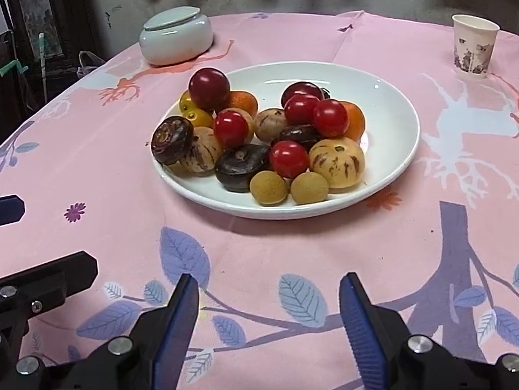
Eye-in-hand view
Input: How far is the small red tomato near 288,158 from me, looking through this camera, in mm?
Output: 242 mm.
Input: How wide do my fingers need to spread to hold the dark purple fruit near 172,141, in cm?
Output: 4.2 cm.
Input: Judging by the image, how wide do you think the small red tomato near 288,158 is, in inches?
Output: 1.2 in.
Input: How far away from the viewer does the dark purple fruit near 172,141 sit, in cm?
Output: 25.7 cm.
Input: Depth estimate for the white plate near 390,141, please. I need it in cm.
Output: 29.5 cm.
